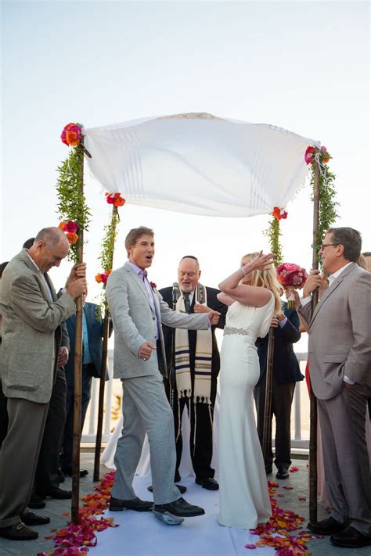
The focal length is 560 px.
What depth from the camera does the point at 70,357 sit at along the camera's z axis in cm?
617

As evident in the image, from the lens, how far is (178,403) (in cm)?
562

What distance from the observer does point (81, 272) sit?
4.36m

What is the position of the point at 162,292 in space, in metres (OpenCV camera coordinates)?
(-0.25, 0.15, 5.97)

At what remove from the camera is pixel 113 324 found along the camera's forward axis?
4.58 m

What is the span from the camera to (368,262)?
5.57 metres

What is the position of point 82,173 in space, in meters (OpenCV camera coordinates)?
(-0.88, -0.90, 4.75)

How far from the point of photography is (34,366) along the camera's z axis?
405 cm

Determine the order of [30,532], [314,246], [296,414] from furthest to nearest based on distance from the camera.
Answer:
[296,414] → [314,246] → [30,532]

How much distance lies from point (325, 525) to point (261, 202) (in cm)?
329

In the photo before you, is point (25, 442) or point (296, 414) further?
point (296, 414)

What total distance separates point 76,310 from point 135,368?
67 centimetres

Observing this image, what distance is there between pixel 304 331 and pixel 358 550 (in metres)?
2.79

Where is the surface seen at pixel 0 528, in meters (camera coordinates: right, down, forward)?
(-1.30, 1.76, 3.91)

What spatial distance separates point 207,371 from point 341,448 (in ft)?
6.19

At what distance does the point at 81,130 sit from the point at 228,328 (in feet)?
7.04

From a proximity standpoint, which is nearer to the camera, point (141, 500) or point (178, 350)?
point (141, 500)

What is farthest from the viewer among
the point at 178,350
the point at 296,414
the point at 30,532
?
the point at 296,414

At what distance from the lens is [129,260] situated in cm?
490

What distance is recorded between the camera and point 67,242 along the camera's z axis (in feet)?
14.0

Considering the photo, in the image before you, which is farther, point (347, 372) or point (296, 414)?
point (296, 414)

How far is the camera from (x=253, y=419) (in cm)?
444

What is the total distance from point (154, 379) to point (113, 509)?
1143mm
